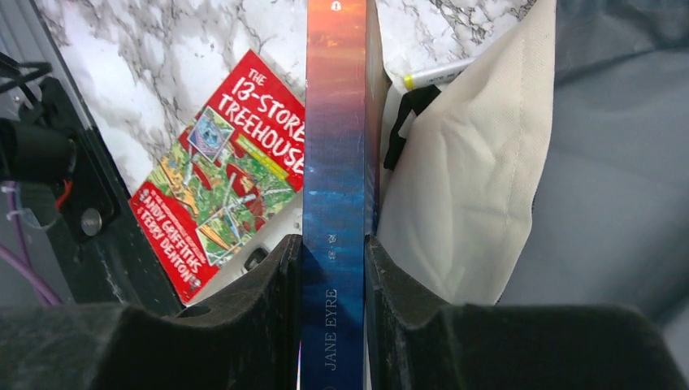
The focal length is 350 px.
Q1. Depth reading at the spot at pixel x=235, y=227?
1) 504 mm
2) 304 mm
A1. 2

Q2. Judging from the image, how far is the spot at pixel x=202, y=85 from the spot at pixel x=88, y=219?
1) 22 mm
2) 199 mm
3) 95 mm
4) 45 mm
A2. 2

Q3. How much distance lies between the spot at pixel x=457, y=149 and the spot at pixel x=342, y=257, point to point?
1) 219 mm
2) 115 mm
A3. 2

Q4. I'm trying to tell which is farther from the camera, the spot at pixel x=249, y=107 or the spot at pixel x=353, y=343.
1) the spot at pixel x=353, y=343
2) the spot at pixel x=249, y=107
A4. 2

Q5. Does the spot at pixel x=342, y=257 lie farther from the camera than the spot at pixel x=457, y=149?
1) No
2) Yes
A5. 1

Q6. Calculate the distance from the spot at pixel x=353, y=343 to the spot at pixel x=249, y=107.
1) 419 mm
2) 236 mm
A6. 2

